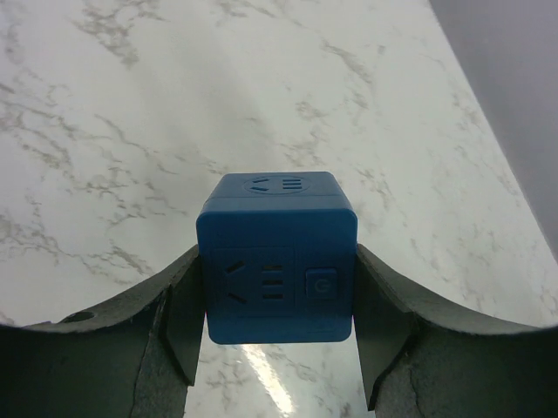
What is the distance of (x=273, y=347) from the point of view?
27.7 centimetres

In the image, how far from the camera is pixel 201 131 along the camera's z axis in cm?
28.0

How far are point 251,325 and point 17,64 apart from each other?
0.806 feet

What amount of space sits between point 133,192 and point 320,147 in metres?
0.169

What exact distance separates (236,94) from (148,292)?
0.783 feet

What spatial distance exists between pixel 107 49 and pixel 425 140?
0.321 metres

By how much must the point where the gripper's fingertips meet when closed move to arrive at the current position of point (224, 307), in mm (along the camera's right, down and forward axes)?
(-21, 19, -18)

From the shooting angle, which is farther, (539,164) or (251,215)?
(539,164)

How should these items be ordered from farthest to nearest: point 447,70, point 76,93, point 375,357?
point 447,70
point 76,93
point 375,357

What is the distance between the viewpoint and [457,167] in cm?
39.7

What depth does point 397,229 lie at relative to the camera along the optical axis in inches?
13.67

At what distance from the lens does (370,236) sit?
332 mm

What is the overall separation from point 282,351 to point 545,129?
44.3cm

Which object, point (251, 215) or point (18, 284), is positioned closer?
point (251, 215)

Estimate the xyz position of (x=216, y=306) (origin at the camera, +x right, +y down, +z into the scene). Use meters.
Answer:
(-0.026, 0.037, 0.131)

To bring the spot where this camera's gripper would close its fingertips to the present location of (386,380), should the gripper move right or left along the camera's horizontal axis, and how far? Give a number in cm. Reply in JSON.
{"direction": "right", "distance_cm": 3.1}

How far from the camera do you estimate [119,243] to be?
0.797ft

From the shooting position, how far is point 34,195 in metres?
0.226

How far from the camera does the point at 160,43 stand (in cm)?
27.6

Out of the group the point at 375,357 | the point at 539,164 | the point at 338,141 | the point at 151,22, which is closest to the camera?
the point at 375,357

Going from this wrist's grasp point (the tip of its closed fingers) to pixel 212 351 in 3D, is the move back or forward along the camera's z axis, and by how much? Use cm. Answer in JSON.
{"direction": "forward", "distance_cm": 10.8}

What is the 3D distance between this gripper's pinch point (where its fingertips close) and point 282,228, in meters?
0.029

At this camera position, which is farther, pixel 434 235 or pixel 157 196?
pixel 434 235

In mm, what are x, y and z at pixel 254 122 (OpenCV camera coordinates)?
(-26, -77, 300)

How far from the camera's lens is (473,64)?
0.452m

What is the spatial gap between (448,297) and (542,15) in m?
0.346

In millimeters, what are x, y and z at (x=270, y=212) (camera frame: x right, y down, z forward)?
(-5, 1, 122)
